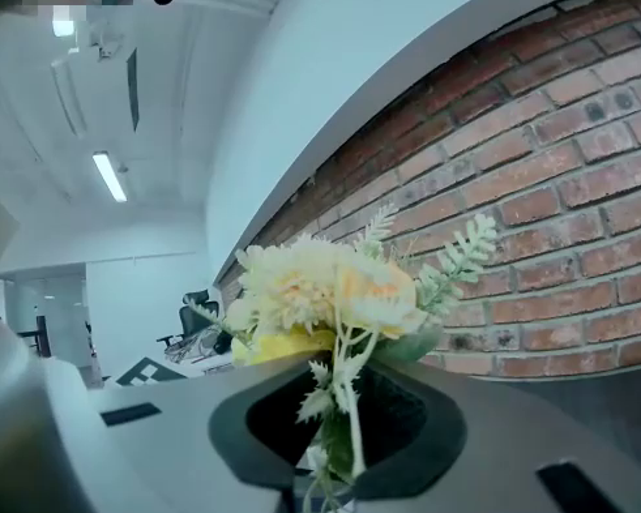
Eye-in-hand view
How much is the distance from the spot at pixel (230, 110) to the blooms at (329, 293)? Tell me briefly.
Looks like 211.8 centimetres.

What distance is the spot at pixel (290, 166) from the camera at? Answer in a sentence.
That's 60.9 centimetres.

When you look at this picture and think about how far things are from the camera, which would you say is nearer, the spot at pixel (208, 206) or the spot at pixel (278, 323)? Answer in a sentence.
Pretty sure it's the spot at pixel (278, 323).

